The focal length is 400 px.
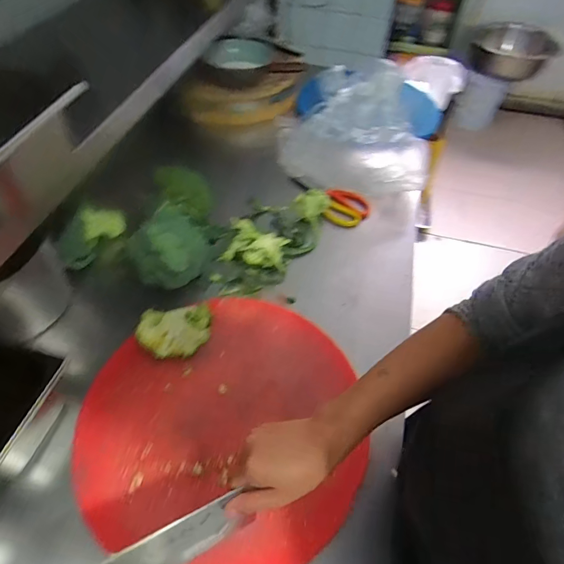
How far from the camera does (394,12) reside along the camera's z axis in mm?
1714

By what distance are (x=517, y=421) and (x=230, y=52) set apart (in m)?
0.99

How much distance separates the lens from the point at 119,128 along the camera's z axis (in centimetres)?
95.1

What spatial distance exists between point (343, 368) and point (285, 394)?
0.328ft

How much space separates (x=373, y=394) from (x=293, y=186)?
616 millimetres

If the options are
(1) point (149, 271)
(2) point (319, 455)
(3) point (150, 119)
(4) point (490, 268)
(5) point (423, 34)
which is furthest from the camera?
(5) point (423, 34)

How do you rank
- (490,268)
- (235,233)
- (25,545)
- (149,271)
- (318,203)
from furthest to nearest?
(490,268) > (318,203) > (235,233) > (149,271) > (25,545)

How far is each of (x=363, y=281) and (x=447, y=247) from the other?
120.9 centimetres

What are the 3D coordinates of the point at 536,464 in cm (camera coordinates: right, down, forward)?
(15.4, 11.0, 24.1)

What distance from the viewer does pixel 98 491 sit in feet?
1.65

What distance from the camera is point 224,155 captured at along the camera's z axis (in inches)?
42.86

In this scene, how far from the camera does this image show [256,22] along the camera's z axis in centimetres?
103.7

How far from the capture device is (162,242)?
650 mm

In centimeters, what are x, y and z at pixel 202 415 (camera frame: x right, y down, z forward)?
(-11.6, 19.4, 57.9)

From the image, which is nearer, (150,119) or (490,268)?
(150,119)

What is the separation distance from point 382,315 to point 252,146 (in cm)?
61.1

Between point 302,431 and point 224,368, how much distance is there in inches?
10.16

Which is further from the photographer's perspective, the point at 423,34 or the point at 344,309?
the point at 423,34

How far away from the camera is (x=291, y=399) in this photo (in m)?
0.60

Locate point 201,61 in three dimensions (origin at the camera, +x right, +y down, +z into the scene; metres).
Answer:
(-0.181, -0.491, 0.886)

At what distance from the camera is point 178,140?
104.9 cm

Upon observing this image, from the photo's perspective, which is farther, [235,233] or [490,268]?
[490,268]

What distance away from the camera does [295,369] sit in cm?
62.9
